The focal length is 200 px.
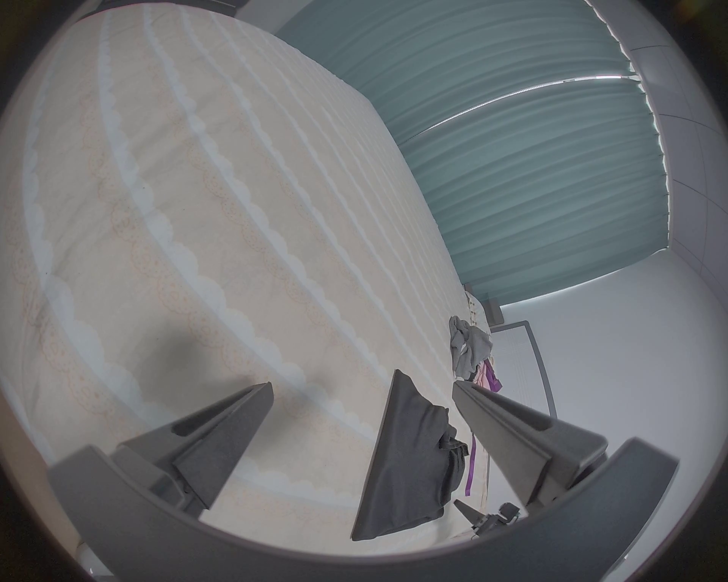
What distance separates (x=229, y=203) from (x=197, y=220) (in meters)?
0.03

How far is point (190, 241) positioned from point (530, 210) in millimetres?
1857

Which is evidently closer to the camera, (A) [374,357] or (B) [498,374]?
(A) [374,357]

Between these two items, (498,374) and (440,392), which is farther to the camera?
(498,374)

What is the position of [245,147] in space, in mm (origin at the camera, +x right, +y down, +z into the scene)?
(-119, -146, 154)

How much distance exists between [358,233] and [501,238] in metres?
1.62

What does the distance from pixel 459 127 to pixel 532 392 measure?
1.85 metres

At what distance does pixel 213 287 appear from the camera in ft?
0.37

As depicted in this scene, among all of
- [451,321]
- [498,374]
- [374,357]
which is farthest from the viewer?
[498,374]

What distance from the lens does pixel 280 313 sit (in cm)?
15.3

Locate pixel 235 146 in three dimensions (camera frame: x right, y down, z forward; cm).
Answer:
(-12.5, -14.2, 14.4)

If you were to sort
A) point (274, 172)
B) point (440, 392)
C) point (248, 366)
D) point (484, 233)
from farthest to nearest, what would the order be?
point (484, 233)
point (440, 392)
point (274, 172)
point (248, 366)

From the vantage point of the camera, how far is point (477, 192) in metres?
1.26

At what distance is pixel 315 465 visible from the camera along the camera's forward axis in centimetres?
13.0

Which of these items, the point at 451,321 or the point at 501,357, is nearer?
the point at 451,321

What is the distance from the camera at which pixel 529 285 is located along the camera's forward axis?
1506 mm

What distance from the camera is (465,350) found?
1.899 feet

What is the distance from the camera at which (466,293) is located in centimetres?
147.3

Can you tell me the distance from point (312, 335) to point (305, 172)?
202mm

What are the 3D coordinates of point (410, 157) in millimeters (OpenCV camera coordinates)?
(359, -1008, 1286)

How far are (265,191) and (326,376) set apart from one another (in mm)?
187

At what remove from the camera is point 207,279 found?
0.364 feet

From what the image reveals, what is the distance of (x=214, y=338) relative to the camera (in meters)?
0.11
